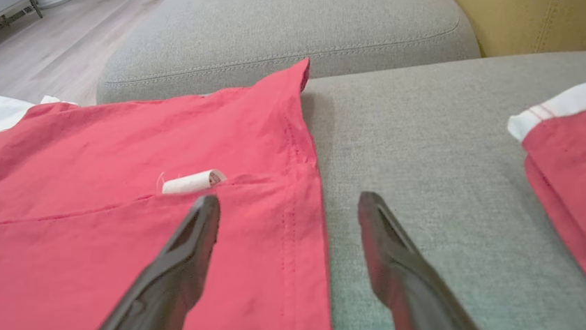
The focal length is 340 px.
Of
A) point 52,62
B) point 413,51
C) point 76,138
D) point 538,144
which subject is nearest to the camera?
point 538,144

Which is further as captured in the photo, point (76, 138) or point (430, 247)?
point (76, 138)

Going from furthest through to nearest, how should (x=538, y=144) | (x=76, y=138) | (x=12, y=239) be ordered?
(x=76, y=138) → (x=12, y=239) → (x=538, y=144)

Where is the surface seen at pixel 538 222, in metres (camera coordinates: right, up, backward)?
(0.106, -0.025, -0.149)

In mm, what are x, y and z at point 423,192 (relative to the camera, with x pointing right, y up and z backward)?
(64, -14, -171)

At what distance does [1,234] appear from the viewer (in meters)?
0.180

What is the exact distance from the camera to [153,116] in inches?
10.43

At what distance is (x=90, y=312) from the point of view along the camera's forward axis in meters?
0.135

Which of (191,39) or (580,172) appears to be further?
(191,39)

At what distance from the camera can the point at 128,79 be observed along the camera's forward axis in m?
0.470

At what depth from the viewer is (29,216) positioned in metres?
0.190

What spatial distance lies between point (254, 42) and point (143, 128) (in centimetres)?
24.8

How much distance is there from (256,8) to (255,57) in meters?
0.107

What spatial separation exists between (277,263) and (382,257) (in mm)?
63

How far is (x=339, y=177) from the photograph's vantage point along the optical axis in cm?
18.7

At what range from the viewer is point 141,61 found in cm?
47.8

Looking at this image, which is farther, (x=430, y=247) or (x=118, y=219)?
(x=118, y=219)

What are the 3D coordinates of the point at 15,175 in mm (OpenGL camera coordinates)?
(-193, -7, -230)

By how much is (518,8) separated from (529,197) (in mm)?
334

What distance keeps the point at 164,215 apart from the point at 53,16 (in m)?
3.040

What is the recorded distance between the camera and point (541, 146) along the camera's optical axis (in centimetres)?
14.3

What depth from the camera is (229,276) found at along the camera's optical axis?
0.137 metres

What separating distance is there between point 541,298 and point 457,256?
0.031 m
